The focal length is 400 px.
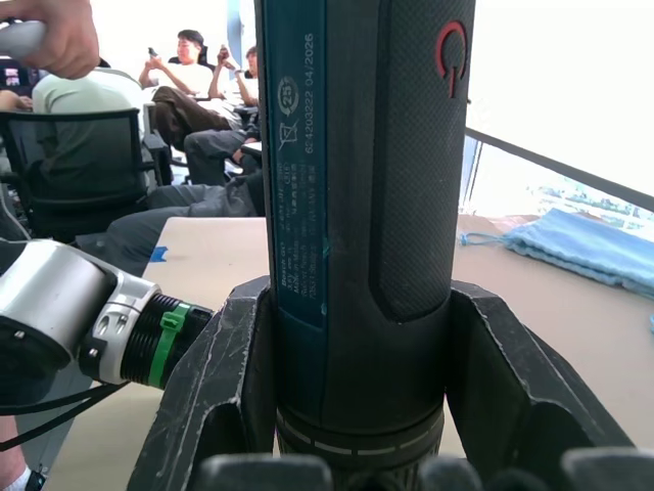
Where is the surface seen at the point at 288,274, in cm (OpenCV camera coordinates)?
(-0.8, 0.7, 7.2)

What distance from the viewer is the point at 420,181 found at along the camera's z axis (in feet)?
0.210

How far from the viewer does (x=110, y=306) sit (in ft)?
0.764

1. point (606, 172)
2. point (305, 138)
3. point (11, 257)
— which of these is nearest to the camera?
point (305, 138)

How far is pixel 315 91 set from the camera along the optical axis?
60 millimetres

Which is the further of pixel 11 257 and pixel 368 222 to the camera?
pixel 11 257

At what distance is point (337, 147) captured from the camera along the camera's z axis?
0.200 feet

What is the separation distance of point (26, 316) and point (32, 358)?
26mm

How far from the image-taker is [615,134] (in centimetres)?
89.3

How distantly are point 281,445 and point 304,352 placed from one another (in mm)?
32

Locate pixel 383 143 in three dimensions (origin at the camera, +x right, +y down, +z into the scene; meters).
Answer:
(0.008, -0.014, 0.061)

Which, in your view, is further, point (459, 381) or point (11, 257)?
point (11, 257)

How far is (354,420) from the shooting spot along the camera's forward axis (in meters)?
0.075

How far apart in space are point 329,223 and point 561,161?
3.684 ft

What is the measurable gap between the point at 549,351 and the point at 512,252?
1.955 ft

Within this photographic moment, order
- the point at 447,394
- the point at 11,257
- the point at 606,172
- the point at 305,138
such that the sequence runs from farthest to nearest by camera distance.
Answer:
the point at 606,172
the point at 11,257
the point at 447,394
the point at 305,138

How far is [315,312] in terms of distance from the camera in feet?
0.231

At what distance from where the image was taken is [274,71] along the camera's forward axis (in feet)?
0.208

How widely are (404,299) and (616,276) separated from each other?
589 millimetres

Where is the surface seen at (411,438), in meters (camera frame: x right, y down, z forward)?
(0.015, 0.039, 0.078)

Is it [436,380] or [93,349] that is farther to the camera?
[93,349]

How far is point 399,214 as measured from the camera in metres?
0.064

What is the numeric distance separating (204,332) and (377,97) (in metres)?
0.047
